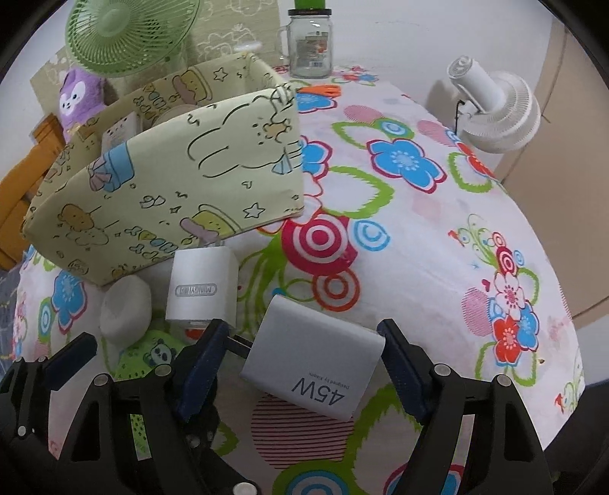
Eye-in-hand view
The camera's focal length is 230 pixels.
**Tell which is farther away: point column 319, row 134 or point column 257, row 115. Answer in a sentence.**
The more distant is point column 319, row 134.

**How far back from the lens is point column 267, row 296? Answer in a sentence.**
I'd say 5.7 in.

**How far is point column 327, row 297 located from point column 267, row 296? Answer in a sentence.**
The distance is about 1.5 in.

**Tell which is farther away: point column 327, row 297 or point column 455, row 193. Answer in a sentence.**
Point column 455, row 193 is deeper.

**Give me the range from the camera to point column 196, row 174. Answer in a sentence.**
Point column 196, row 174 sits about 4.2 in away.

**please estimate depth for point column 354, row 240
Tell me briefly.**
Maybe 6.4 in.

